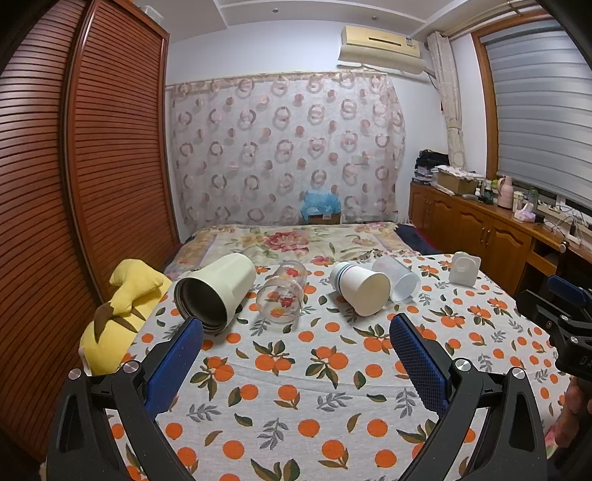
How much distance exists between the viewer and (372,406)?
187 mm

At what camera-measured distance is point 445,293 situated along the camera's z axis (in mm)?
360

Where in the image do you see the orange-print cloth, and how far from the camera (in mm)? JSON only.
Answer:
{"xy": [297, 391], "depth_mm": 214}

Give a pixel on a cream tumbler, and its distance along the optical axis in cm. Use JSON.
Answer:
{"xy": [216, 291], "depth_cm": 27.6}

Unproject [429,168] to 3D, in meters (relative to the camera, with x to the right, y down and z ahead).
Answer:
(1.302, -0.721, 1.937)

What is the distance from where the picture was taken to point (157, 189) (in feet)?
3.616

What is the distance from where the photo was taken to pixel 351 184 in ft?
7.226

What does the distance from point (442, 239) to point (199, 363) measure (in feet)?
6.699

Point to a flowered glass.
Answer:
[283,295]

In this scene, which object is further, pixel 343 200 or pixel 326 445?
pixel 343 200

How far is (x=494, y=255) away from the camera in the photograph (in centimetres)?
110.7

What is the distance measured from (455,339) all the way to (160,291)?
71.5cm

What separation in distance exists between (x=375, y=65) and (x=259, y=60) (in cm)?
115.7

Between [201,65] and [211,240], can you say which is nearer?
[211,240]

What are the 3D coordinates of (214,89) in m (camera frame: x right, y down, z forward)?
(-0.784, -1.471, 1.806)

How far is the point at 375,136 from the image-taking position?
2.023 m

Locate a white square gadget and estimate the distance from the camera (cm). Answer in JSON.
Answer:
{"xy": [464, 269], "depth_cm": 37.5}

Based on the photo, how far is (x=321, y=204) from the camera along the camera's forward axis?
219.4 centimetres

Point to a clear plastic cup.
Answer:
[396,278]

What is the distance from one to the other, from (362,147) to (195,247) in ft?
5.777

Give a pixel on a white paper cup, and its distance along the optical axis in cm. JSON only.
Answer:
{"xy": [361, 287], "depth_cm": 31.0}

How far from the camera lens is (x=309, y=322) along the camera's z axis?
327 millimetres

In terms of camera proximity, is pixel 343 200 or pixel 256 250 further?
pixel 343 200
